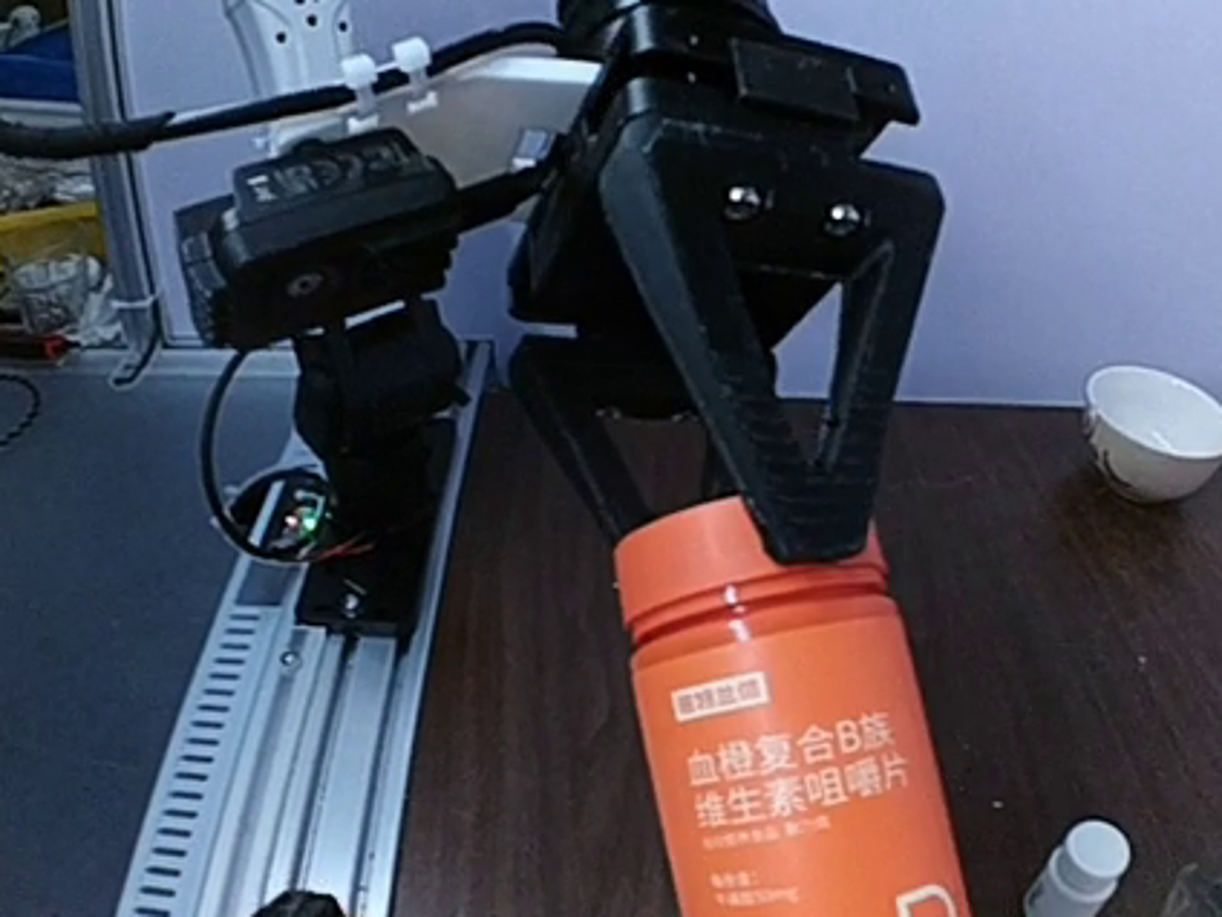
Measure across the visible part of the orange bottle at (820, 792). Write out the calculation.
True size ≈ 4.9 cm
Edges: (664, 827), (934, 767)
Size in pixels = √((934 − 664)² + (827 − 767)²) = 277 px
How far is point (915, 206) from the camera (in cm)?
18.5
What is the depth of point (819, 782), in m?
0.154
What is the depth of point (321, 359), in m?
0.476
